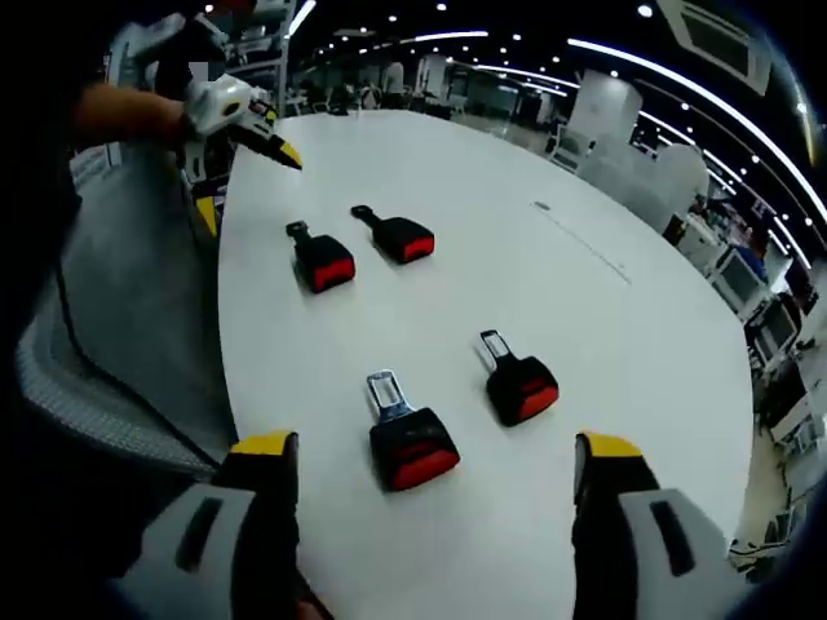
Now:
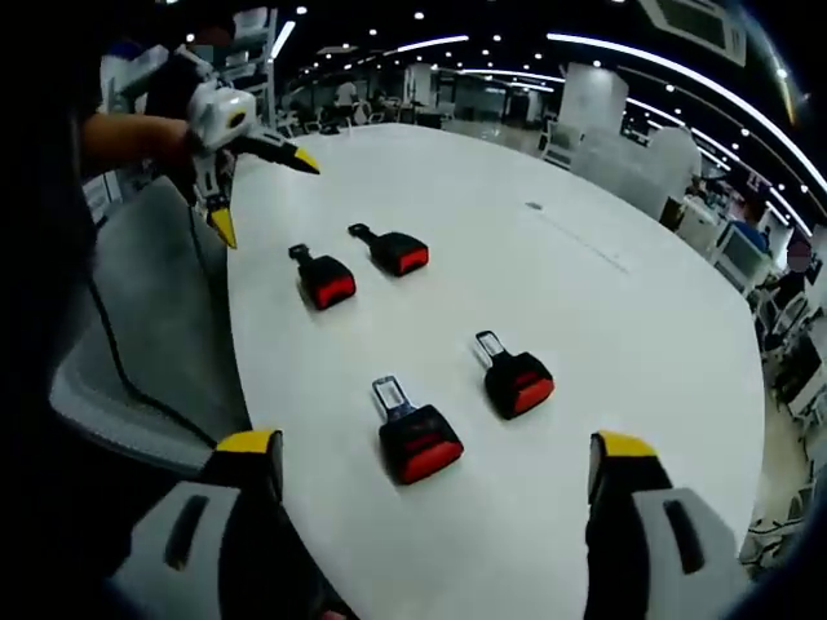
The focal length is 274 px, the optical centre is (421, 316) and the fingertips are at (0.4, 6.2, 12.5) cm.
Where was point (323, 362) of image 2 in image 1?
[314, 349]
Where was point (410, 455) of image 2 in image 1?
[402, 461]
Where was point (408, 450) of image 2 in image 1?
[401, 456]
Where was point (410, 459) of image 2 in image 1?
[402, 465]
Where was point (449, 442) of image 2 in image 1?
[445, 450]
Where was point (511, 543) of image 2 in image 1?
[501, 558]
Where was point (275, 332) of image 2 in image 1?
[265, 313]
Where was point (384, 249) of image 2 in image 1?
[387, 234]
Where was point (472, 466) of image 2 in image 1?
[468, 476]
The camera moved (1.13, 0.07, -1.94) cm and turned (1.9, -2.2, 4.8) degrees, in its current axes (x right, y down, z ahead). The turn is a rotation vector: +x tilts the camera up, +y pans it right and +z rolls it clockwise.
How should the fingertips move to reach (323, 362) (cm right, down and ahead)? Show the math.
In image 1: (314, 349)
Lens distortion: small
Corrected for the turn = (314, 349) rotated by (-1.9, 2.2, -4.8) degrees = (329, 366)
Shift in x = 329 - 323 = 6 px, too small to triangulate
Depth ≈ 24.4 cm
Right of the camera ≈ -9.2 cm
Down from the camera ≈ 4.3 cm
From the fingertips = (right, down, depth) - fingertips = (-9.2, 4.3, 24.4) - (0.4, 6.2, 12.5) = (-9.6, -1.9, 11.9) cm
Between the fingers? no
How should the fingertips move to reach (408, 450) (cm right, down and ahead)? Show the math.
In image 1: (401, 456)
Lens distortion: small
Corrected for the turn = (401, 456) rotated by (-1.9, 2.2, -4.8) degrees = (424, 468)
Shift in y = 468 - 450 = 18 px
Pixels from centre = 468 - 316 = 152 px
Depth = (focal length × move down - pixels from centre × move ahead) / shift = (274 × 0.07 - 152 × (-1.94)) / 18 = (19.18 - (-294.88)) / 18 = 314.06 / 18 = 17.4 cm
Right of the camera ≈ -0.9 cm
Down from the camera ≈ 9.3 cm
From the fingertips = (right, down, depth) - fingertips = (-0.9, 9.3, 17.4) - (0.4, 6.2, 12.5) = (-1.3, 3.1, 4.9) cm
Between the fingers? no
